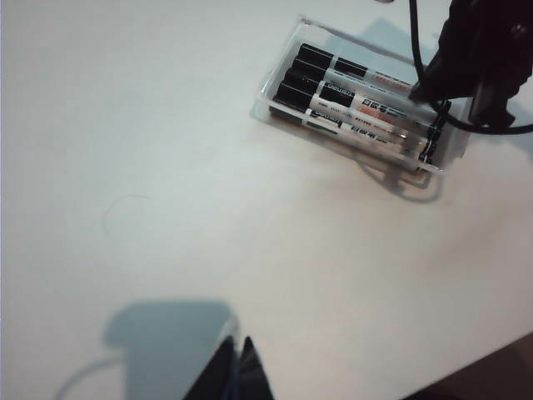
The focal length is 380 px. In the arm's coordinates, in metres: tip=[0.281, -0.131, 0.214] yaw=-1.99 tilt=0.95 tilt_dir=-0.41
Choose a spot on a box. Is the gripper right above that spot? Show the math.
Box: pixel (283, 62)
Spot straight below the gripper: (256, 371)
Gap right in the image ≈ 0.013 m
Gap up in the image ≈ 0.251 m
Image right, in the arm's axes = (cos(yaw), sin(yaw)) = (cos(-1.99), sin(-1.99)) = (-0.407, -0.913)
Image up, in the arm's axes = (-sin(yaw), cos(yaw)) = (0.913, -0.407)
Move = gap right * image right + gap up * image up = 0.013 * (-0.407, -0.913) + 0.251 * (0.913, -0.407) = (0.224, -0.114) m
Target = tip + move = (0.281, -0.131) + (0.224, -0.114) = (0.505, -0.245) m
Distance to move = sqrt(0.224^2 + (-0.114)^2) = 0.251 m
Lined up (within 0.02 m)? 0.251 >= 0.02, so no
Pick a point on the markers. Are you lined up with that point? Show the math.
Markers: pixel (350, 100)
Spot straight below the gripper: (256, 371)
Gap right in the image ≈ 0.072 m
Gap up in the image ≈ 0.215 m
Image right, in the arm's axes = (cos(yaw), sin(yaw)) = (cos(-1.99), sin(-1.99)) = (-0.407, -0.913)
Image up, in the arm's axes = (-sin(yaw), cos(yaw)) = (0.913, -0.407)
Move = gap right * image right + gap up * image up = 0.072 * (-0.407, -0.913) + 0.215 * (0.913, -0.407) = (0.167, -0.153) m
Target = tip + move = (0.281, -0.131) + (0.167, -0.153) = (0.448, -0.284) m
Distance to move = sqrt(0.167^2 + (-0.153)^2) = 0.226 m
Lined up (within 0.02 m)? 0.226 >= 0.02, so no
